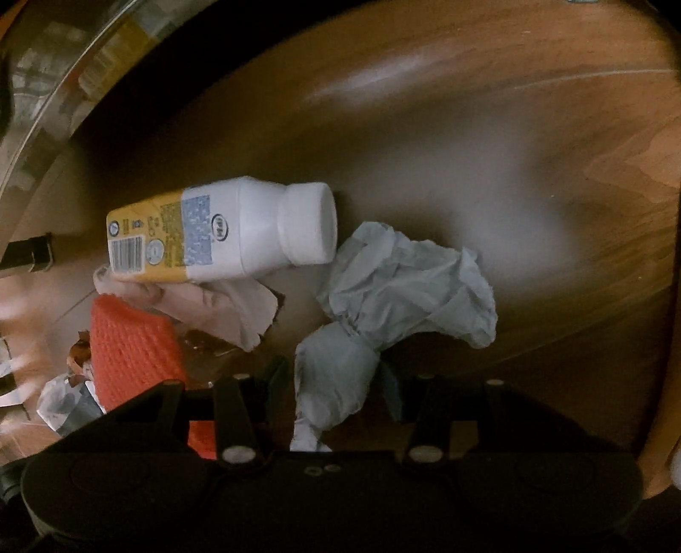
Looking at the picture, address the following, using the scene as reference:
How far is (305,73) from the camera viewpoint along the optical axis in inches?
6.20

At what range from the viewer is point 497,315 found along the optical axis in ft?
0.524

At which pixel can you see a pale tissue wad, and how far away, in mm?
(383, 306), 128 mm

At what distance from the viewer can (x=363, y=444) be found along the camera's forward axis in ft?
0.650

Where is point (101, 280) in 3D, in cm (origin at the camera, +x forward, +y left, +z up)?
(19.0, 17.5, 0.6)

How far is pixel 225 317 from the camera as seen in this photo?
196mm

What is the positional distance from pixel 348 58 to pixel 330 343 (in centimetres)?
15.9

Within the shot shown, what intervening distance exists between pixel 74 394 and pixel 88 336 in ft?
0.236

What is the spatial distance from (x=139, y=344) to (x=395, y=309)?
0.135 m

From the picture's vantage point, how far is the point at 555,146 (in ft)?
0.428

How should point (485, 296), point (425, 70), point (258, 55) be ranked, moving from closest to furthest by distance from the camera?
point (485, 296)
point (425, 70)
point (258, 55)

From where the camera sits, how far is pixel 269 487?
0.048m

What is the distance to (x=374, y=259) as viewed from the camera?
0.131 m

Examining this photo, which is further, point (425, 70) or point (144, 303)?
point (144, 303)

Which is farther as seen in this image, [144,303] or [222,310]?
[222,310]

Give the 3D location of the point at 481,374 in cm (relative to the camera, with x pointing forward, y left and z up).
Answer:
(16.9, -8.6, -5.1)

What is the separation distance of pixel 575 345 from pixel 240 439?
0.188 metres

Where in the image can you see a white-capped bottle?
(221, 230)

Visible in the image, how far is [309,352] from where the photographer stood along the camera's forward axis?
13.4cm
